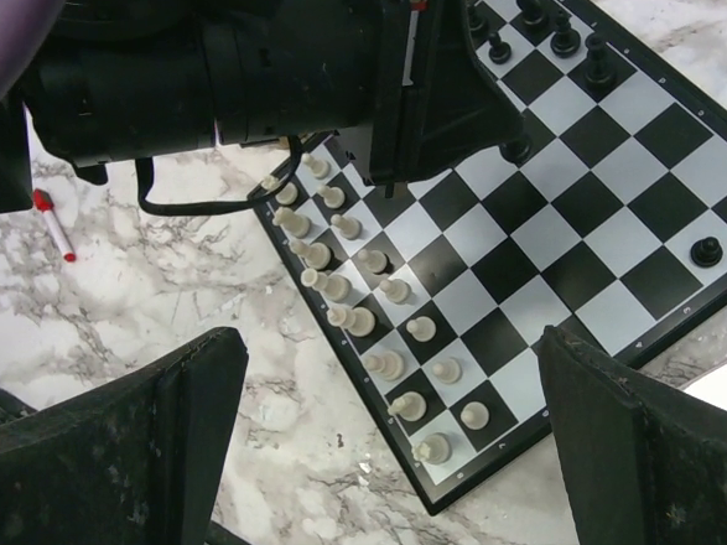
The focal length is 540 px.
Determine whether the surface at [689, 146] or the surface at [135, 530] is closer to the camera. the surface at [135, 530]
How far is the surface at [249, 302] from where the picture was taken? 442 mm
Checking: how far is the surface at [503, 290] from my camera right now? 330 mm
Tell me which of the surface at [450, 88] and the surface at [197, 3] sits nearer to the lens. the surface at [197, 3]
Is the surface at [591, 92] less than 500 mm from the camera? yes
If you stretched a string from the surface at [450, 88] straight to the surface at [591, 92], how long would it be? 154 mm
